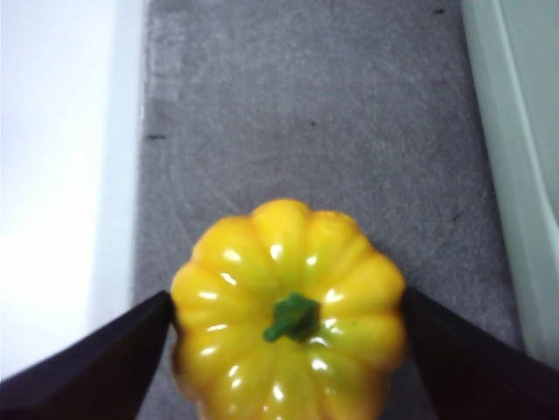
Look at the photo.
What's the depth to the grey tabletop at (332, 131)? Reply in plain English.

Relative to the camera, the grey tabletop at (332, 131) sits at a depth of 188 mm.

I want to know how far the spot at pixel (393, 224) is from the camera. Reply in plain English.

From where the picture was taken, the spot at pixel (393, 224) is about 175 mm away.

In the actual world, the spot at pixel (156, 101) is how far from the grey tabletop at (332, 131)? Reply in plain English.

Measured point to point, the spot at pixel (156, 101) and the grey tabletop at (332, 131) are 87 mm apart.

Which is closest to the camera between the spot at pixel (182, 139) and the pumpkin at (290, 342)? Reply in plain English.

Between the pumpkin at (290, 342) and the spot at pixel (182, 139), the nearer to the camera turns out to be the pumpkin at (290, 342).

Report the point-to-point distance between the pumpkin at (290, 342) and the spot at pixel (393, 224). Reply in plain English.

The actual distance between the pumpkin at (290, 342) and the spot at pixel (393, 224) is close to 88 mm.

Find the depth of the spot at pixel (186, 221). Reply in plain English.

The depth of the spot at pixel (186, 221) is 177 mm.

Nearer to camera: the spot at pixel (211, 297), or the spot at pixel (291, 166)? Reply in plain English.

Between the spot at pixel (211, 297) and the spot at pixel (291, 166), the one closer to the camera is the spot at pixel (211, 297).

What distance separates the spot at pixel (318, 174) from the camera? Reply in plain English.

Judging by eye, the spot at pixel (318, 174) is 182 mm from the camera.

